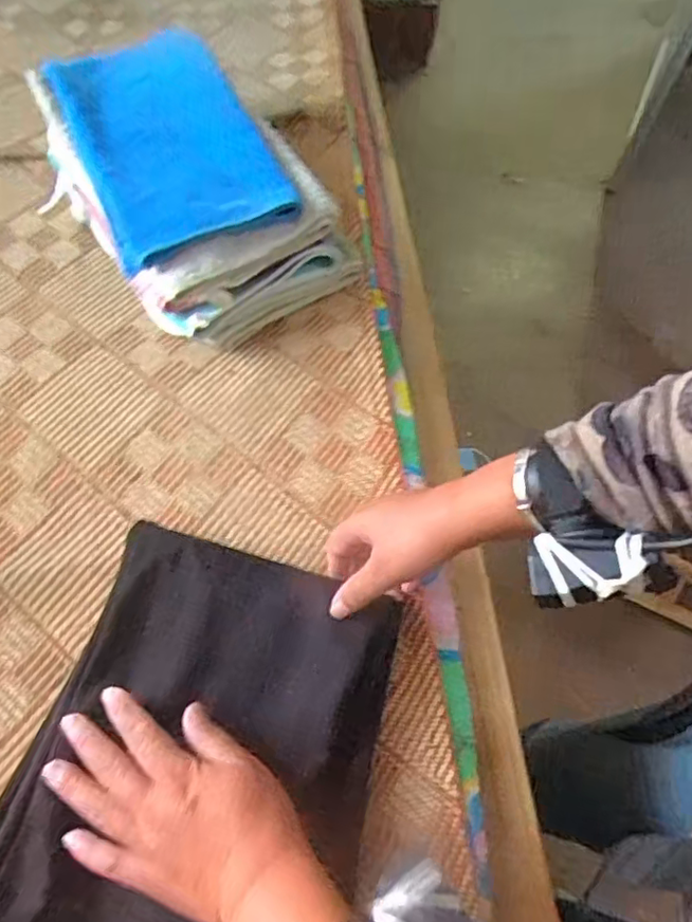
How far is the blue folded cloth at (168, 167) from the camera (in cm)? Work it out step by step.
Endpoints: (128, 47), (210, 234)
Actual size ≈ 19.1 cm
Size in the image = √((210 − 128)² + (234 − 47)²) = 204 px
Focal length ≈ 630 px
Distance from the camera = focal length × actual size ÷ size in the image = 630 × 19.1 ÷ 204 = 59.0 cm
